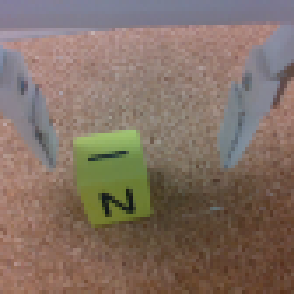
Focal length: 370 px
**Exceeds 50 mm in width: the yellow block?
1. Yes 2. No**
2.

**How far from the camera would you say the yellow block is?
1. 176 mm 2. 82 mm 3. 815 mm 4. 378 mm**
1.

